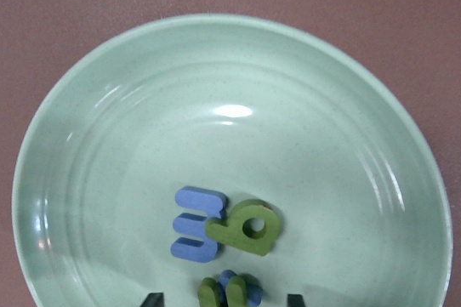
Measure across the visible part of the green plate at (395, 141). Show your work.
Physical span ≈ 19.0 cm
Edges: (13, 205), (447, 205)
Span in the image = 447 - 13 = 434 px
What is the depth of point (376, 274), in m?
0.156
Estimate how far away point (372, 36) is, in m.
0.139
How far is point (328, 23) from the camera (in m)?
0.141
